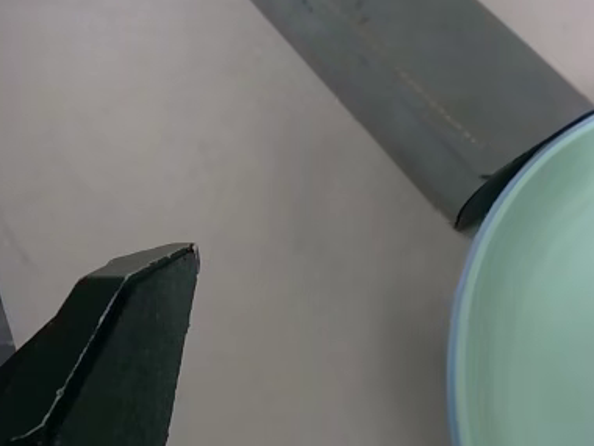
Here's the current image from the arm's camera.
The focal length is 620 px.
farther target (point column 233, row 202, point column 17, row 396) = Point column 233, row 202
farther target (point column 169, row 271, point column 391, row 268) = Point column 391, row 268
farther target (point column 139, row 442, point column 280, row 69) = Point column 280, row 69
